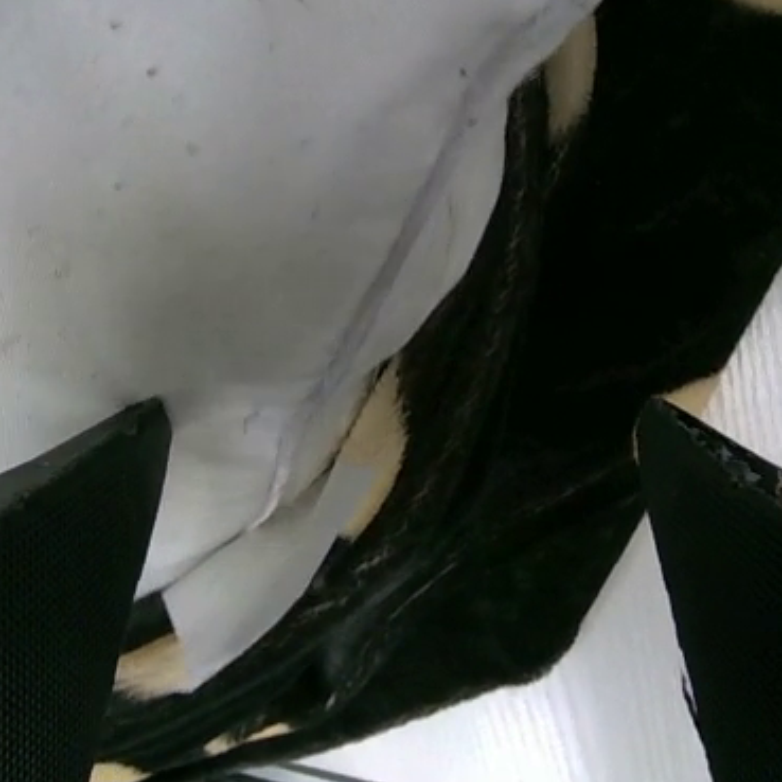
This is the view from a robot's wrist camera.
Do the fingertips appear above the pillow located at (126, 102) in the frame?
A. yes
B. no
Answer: B
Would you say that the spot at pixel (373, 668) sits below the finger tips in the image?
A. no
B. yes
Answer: B
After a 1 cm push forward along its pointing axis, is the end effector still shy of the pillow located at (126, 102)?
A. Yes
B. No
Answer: A
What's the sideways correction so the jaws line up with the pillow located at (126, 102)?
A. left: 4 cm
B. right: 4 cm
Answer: A
